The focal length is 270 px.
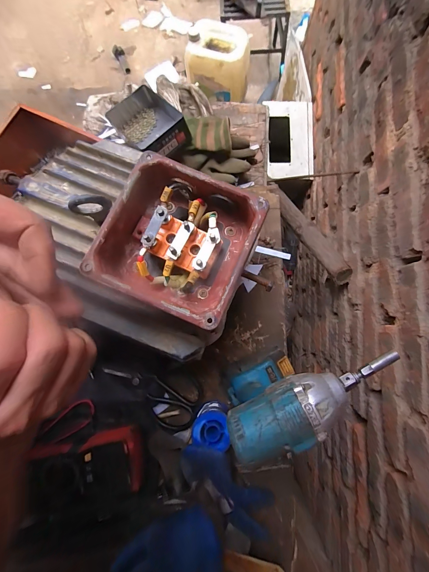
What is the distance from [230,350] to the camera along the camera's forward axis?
1.702 feet

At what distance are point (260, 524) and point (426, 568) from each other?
240 mm

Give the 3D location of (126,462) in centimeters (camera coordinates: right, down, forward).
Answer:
(-12.7, 26.0, 44.6)

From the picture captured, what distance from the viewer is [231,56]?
3.692 ft

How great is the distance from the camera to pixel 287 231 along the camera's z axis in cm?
122.8

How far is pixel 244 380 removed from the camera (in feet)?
1.397

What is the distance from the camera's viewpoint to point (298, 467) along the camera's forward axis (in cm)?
104.0

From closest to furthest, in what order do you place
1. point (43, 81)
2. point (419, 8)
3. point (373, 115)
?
point (419, 8)
point (373, 115)
point (43, 81)

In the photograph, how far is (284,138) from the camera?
3.731 feet

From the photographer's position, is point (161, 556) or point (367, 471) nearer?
point (161, 556)

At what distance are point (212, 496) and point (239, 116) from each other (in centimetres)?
71.2

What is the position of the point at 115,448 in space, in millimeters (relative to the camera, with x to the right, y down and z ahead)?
(-145, 242, 452)

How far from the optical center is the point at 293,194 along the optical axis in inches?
42.88

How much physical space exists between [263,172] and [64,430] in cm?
59.5

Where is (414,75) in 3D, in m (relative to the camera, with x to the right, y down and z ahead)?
(0.346, -0.365, 0.410)

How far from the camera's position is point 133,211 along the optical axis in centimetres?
26.1

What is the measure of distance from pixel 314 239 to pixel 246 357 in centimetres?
37.0

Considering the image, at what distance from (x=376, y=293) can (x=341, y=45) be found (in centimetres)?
76.7

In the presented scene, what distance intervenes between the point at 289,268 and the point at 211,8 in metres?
2.077

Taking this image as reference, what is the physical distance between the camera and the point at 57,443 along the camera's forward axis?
47.0 cm

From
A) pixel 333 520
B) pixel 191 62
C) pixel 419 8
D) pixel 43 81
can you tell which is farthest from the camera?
pixel 43 81

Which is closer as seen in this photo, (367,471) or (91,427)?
(91,427)
